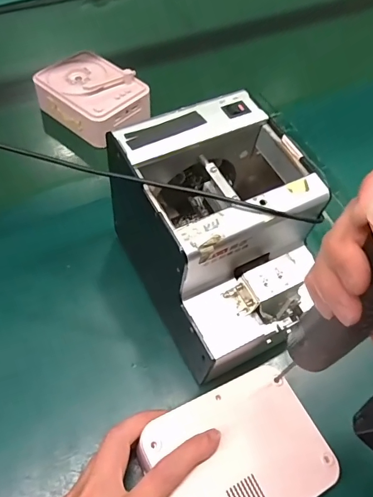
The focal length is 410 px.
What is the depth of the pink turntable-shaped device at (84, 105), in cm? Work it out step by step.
Edge pixels: (54, 63), (138, 122)
Actual span: about 13.2 cm
Apparent span = sqrt((138 - 54)^2 + (122 - 63)^2) = 103 px
Depth = focal length * actual span / apparent span = 410 * 13.2 / 103 = 52.5 cm
